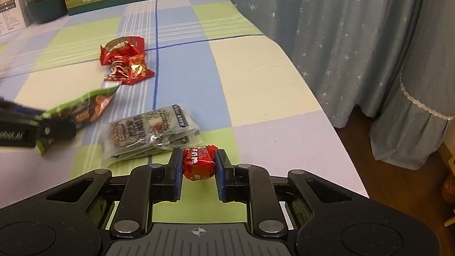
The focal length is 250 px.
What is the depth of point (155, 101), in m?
0.265
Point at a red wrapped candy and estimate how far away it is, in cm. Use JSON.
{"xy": [199, 162], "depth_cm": 13.2}
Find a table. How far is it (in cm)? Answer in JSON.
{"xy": [249, 72], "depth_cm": 29.4}
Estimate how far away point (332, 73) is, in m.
1.021
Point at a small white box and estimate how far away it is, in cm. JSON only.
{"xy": [3, 3], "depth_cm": 47.8}
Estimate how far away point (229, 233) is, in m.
0.055
